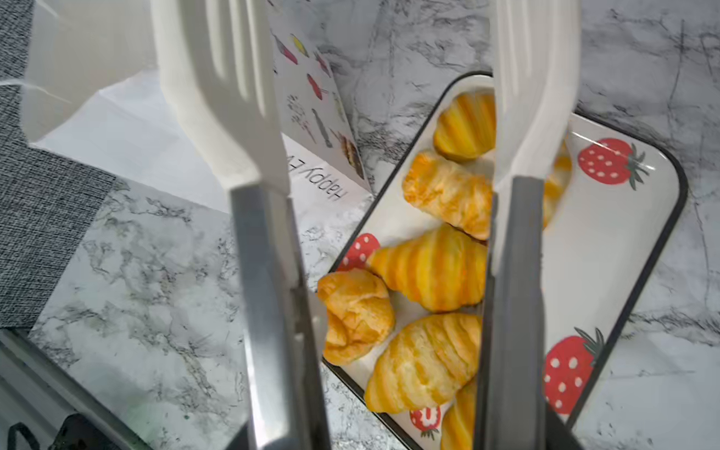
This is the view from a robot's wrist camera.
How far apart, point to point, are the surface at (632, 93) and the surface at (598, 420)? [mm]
306mm
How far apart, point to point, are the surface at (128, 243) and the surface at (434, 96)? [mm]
486mm
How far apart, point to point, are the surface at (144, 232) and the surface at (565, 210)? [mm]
572mm
